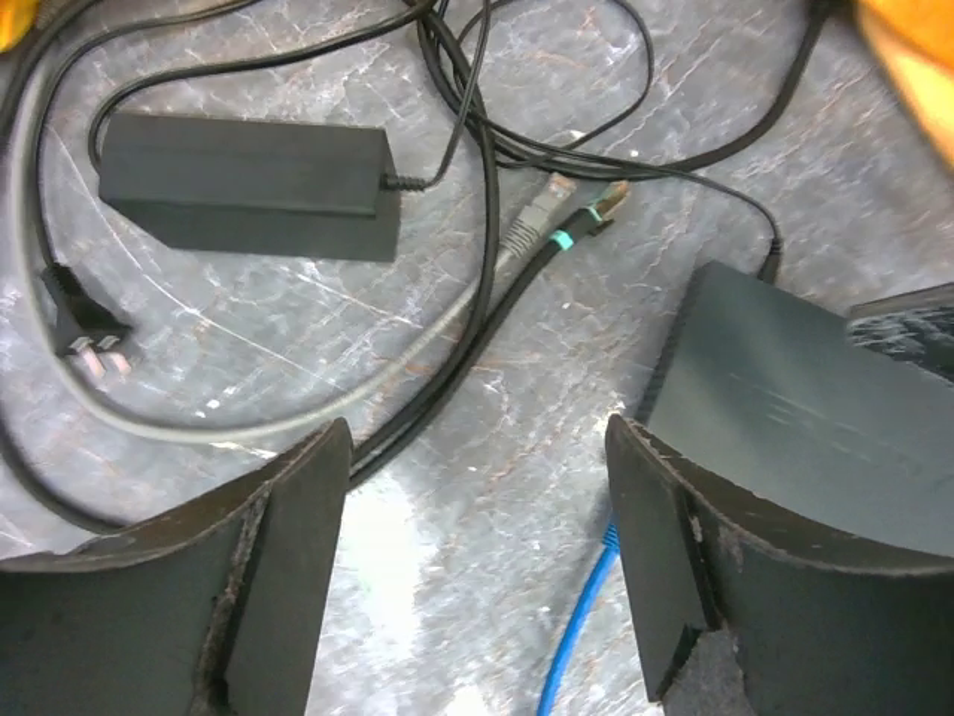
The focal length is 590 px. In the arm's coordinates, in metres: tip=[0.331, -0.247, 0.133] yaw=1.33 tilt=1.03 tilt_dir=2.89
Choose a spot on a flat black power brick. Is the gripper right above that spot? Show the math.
Flat black power brick: pixel (239, 187)
Where the gripper would land: (479, 439)
Offset right in the image ≈ -0.088 m
Offset up in the image ≈ 0.092 m
Image right, in the arm's axes = (cos(yaw), sin(yaw)) = (cos(1.33), sin(1.33)) = (0.238, 0.971)
Image up, in the arm's axes = (-sin(yaw), cos(yaw)) = (-0.971, 0.238)
Move = offset right × image right + offset up × image up = -0.088 × (0.238, 0.971) + 0.092 × (-0.971, 0.238) = (-0.110, -0.064) m
Goal = tip + move = (0.331, -0.247) + (-0.110, -0.064) = (0.221, -0.311) m
Distance to move = √((-0.110)² + (-0.064)²) = 0.127 m
Lined up (within 0.02 m)? 0.127 ≥ 0.02, so no
